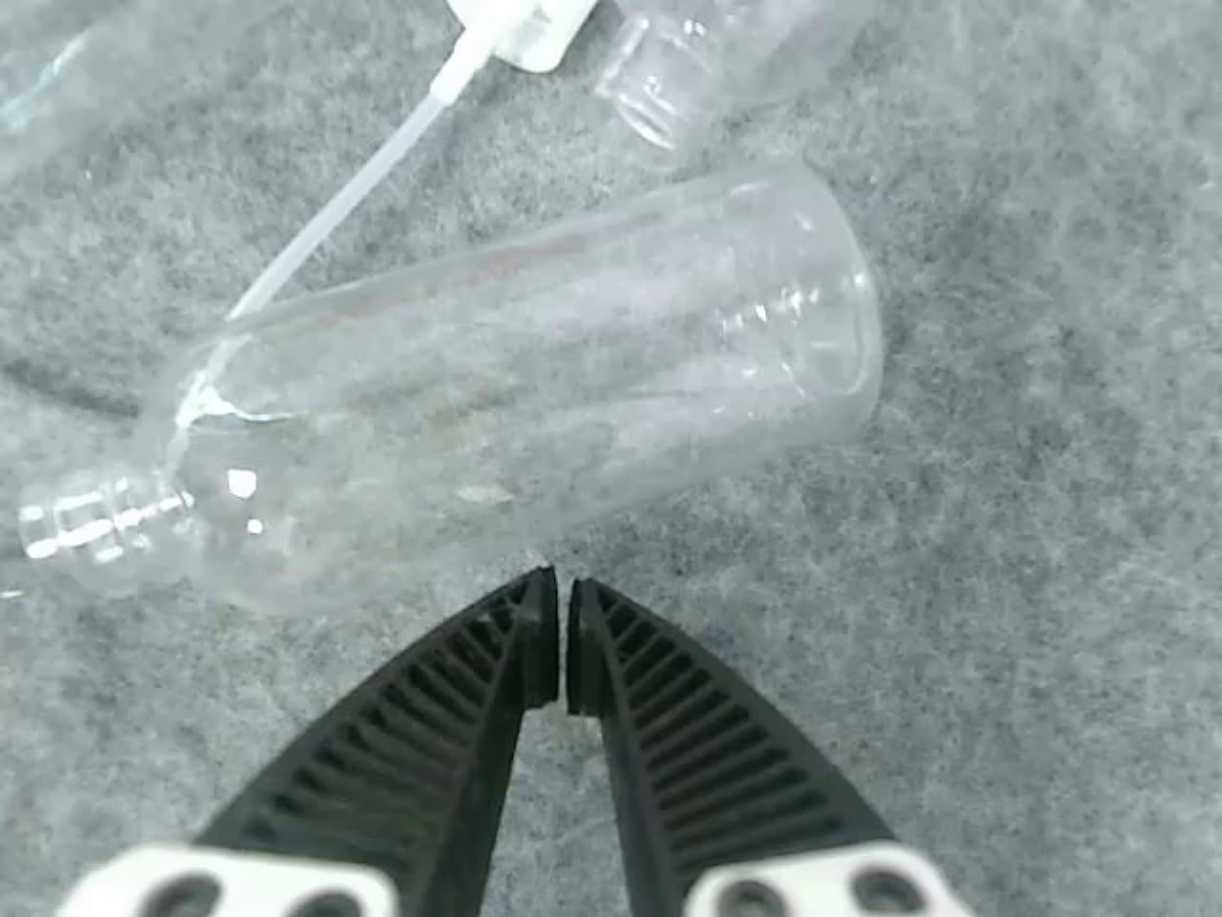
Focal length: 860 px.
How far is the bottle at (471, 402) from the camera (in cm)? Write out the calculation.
Physical span ≈ 13.7 cm
Endpoints: (32, 549), (869, 270)
Span in pixels = √((869 - 32)² + (549 - 270)²) = 882 px
Distance = focal length · physical span / span in pixels = 860 · 13.7 / 882 = 13.4 cm
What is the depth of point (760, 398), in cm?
14.1
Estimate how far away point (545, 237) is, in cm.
14.5
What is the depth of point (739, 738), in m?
0.097
